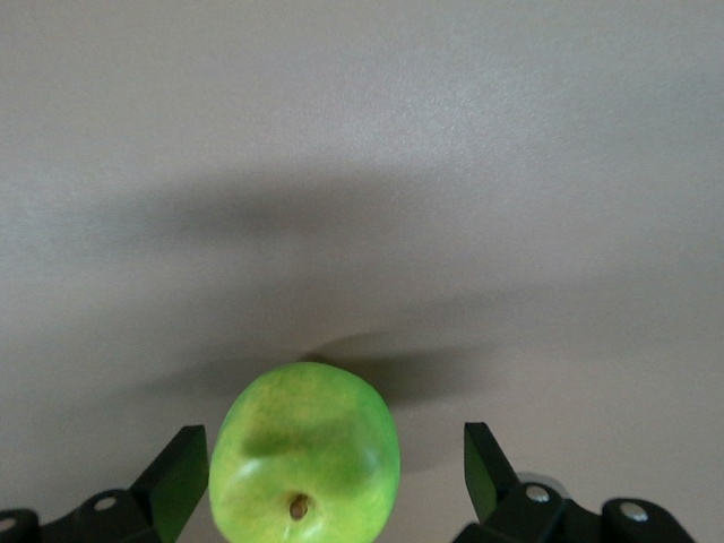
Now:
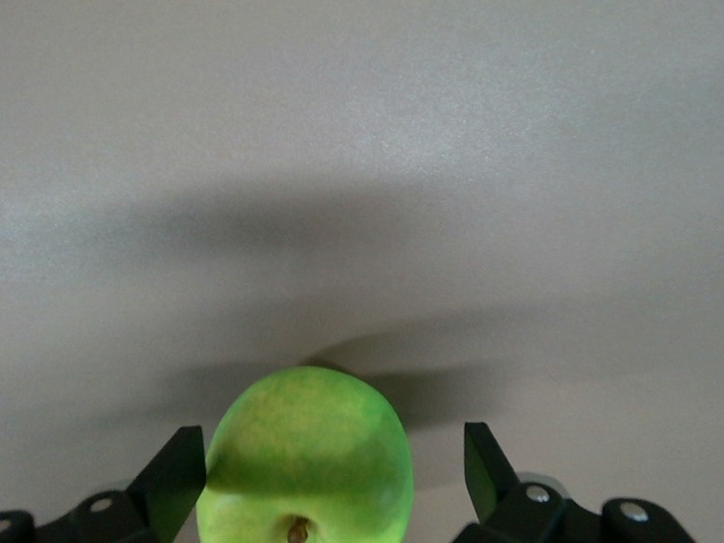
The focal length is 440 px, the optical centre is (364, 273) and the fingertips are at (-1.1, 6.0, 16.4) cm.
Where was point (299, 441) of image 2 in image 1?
[300, 428]
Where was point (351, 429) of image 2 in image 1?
[345, 417]
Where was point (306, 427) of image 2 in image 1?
[306, 415]
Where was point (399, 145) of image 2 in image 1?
[398, 137]
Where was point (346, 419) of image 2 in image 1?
[341, 409]
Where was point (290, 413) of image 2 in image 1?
[292, 403]
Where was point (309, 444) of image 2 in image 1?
[309, 430]
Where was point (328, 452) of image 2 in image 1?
[325, 438]
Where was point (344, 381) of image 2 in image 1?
[339, 375]
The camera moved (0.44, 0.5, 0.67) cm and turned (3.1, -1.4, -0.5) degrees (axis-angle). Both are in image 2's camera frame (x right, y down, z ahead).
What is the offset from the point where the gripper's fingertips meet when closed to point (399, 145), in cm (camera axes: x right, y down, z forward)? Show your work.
Match in image 1: (398, 137)
Lens distortion: small
Without the rotation = (398, 137) rotated by (-3.1, 1.4, 0.5) degrees = (409, 163)
Parallax in y = 163 - 145 = 18 px
Pixels from centre = 163 - 273 = -110 px
Depth = (focal length * move down - pixels from centre * move ahead) / parallax = (440 * 0.5 - (-110) * 0.67) / 18 = (220 - (-73.7)) / 18 = 293.7 / 18 = 16.3 cm
Right of the camera = (x - centre x) * depth / focal length = (399 - 364) * 16.3 / 440 = 1.3 cm
Down from the camera = (y - centre y) * depth / focal length = (145 - 273) * 16.3 / 440 = -4.7 cm
Offset = (right, down, depth) - fingertips = (1.3, -4.7, 16.3) - (-1.1, 6.0, 16.4) = (2.4, -10.7, -0.1) cm
Would the fingertips close on that exact spot? no
